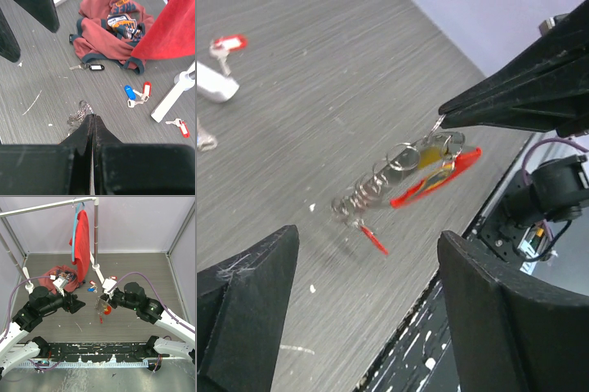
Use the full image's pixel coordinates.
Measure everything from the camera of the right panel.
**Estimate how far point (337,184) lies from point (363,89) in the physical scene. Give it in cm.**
~19 centimeters

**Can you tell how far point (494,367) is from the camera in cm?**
~9 centimeters

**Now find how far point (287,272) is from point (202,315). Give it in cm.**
~7 centimeters

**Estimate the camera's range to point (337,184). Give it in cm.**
~45 centimeters

